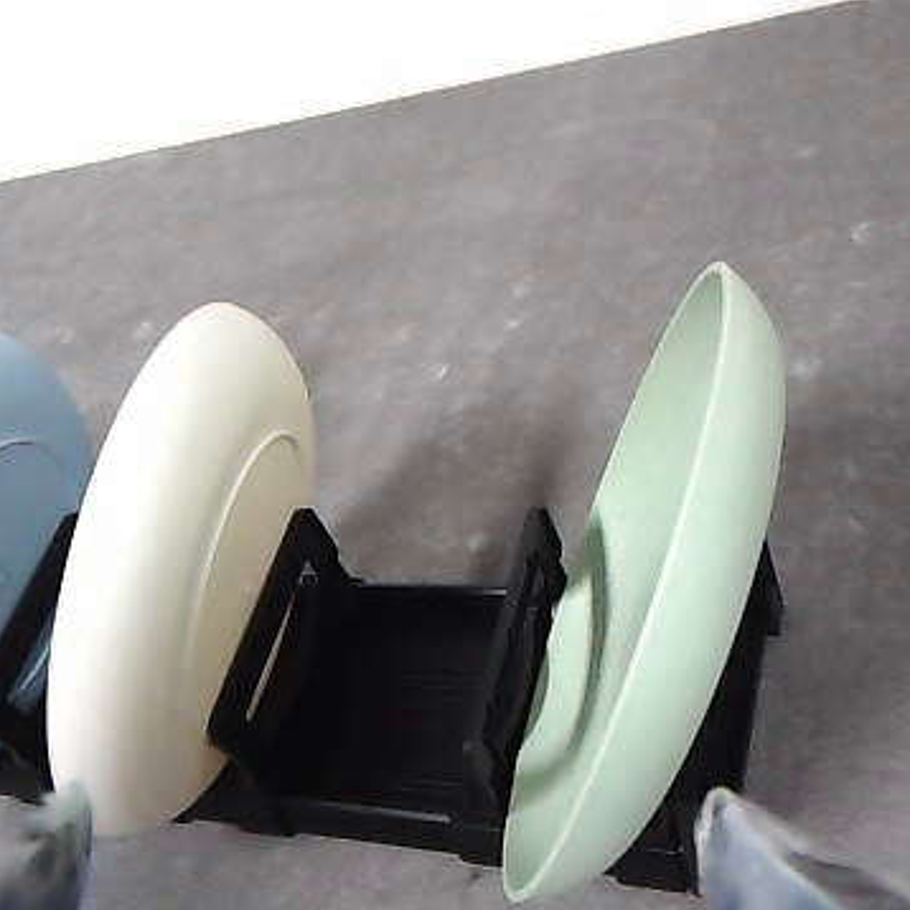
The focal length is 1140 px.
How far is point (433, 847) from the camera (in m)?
0.43
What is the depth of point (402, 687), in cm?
48.0
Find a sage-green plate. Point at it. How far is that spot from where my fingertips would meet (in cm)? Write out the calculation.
Where the fingertips would meet: pixel (400, 825), depth ≈ 13.4 cm
Sage-green plate: pixel (705, 423), depth ≈ 26.1 cm
Ahead = object depth - fingertip depth = 26.1 - 13.4 = 12.7 cm
Right of the fingertips ≈ 6.9 cm
Down from the fingertips ≈ -6.7 cm
Total distance = √(ahead² + right² + down²) = √(12.7² + 6.9² + (-6.7)²) = 15.9 cm
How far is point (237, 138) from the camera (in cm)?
81.9
